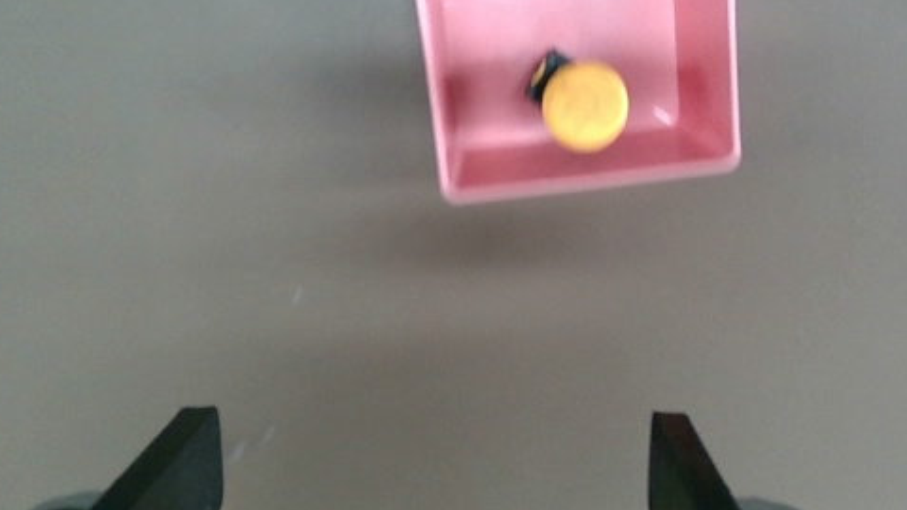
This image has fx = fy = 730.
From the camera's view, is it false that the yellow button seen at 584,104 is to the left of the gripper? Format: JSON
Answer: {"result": "yes"}
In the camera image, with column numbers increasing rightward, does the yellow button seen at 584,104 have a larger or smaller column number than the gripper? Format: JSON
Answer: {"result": "larger"}
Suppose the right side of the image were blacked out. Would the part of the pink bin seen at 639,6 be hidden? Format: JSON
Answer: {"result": "yes"}
